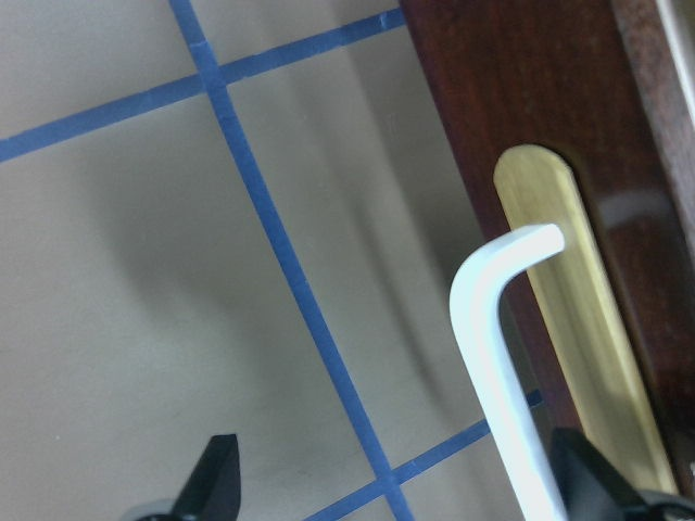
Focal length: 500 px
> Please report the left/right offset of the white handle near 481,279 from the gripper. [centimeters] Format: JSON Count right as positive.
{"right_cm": 2}
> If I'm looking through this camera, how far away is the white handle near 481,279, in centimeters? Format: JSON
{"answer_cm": 13}
